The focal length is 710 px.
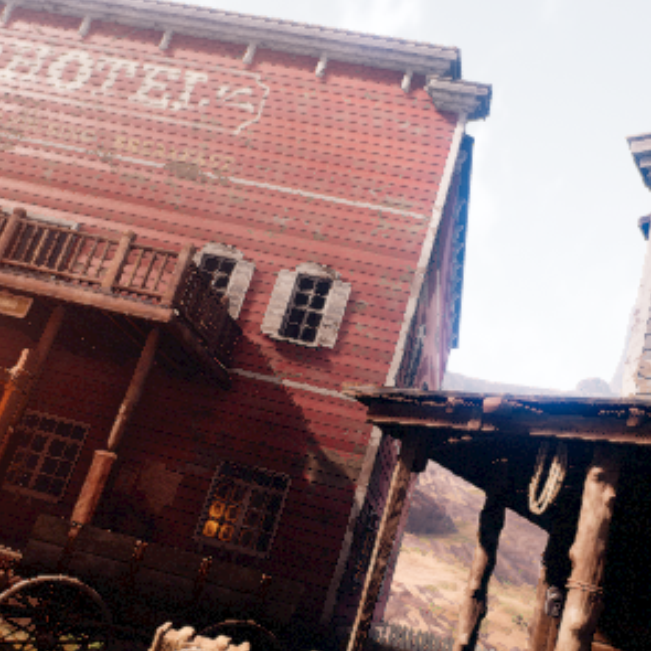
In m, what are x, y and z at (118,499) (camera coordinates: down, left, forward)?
(3.22, 3.72, 13.00)

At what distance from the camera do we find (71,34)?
17529 millimetres

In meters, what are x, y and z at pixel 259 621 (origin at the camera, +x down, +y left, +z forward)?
(3.12, 0.68, 7.24)

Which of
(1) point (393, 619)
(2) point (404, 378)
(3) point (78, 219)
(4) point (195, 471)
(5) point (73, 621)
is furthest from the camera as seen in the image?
(1) point (393, 619)

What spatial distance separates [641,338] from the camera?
8.18m

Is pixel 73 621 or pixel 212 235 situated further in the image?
pixel 212 235

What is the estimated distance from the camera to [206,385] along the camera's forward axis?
13.6 metres

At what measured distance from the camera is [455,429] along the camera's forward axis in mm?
6839

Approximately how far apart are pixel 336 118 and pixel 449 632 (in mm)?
22057

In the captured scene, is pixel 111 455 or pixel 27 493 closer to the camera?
pixel 111 455

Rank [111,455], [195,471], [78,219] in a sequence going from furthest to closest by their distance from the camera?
1. [78,219]
2. [195,471]
3. [111,455]

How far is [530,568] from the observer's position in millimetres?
42627

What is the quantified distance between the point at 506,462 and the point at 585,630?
3.75 m

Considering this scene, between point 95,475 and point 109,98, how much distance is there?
9639 millimetres

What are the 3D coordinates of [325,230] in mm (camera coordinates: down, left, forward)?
(-1844, -64, 14551)

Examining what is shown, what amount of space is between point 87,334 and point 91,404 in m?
1.83

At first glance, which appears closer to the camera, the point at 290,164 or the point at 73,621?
the point at 73,621

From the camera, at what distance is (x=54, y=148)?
16.3 meters

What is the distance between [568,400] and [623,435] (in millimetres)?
550

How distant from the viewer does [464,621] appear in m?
8.43

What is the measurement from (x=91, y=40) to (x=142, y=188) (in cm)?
425

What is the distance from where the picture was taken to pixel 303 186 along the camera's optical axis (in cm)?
1505

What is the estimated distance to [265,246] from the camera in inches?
575
